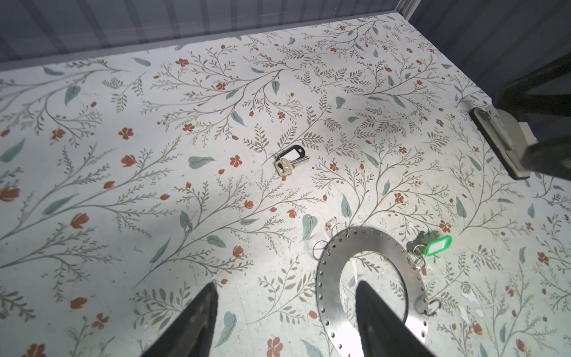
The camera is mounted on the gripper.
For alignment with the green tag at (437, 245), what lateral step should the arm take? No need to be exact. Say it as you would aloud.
right: twenty centimetres

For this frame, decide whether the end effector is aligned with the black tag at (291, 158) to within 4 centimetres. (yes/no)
yes

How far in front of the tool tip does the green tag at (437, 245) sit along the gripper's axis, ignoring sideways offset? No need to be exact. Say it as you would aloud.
fourteen centimetres

